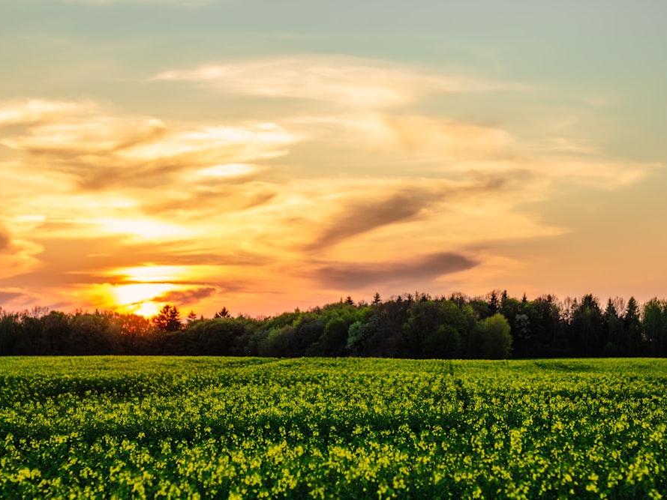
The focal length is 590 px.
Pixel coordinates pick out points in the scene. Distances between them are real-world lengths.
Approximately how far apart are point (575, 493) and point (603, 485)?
0.95 m

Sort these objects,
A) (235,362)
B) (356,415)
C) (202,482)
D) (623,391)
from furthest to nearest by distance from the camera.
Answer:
(235,362), (623,391), (356,415), (202,482)

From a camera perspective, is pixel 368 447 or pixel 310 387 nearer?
pixel 368 447

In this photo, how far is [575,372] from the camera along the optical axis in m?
48.5

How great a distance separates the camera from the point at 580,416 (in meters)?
26.4

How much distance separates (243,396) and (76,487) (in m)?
18.1

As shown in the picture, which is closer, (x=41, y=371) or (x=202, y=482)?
(x=202, y=482)

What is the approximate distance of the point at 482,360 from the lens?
204 ft

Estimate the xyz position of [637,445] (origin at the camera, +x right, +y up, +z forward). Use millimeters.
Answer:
(10970, -7081, 21140)

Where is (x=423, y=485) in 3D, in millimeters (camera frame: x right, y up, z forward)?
(2286, -5986, 14957)

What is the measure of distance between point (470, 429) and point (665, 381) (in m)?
25.8

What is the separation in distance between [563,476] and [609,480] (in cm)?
116

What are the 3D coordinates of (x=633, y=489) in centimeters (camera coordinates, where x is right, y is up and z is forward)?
(791, -632, 1543)

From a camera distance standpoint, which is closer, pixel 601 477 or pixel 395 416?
pixel 601 477

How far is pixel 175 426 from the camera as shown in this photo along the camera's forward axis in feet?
82.1

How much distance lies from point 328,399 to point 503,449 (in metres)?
12.8

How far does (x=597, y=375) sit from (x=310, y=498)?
123ft

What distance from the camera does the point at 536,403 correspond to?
2953 cm

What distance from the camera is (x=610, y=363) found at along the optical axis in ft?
198

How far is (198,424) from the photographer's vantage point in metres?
25.3

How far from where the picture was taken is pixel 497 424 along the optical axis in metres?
25.2

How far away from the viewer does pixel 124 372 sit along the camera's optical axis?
4860 centimetres

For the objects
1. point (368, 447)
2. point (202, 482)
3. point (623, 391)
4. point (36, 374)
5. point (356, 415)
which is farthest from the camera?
point (36, 374)
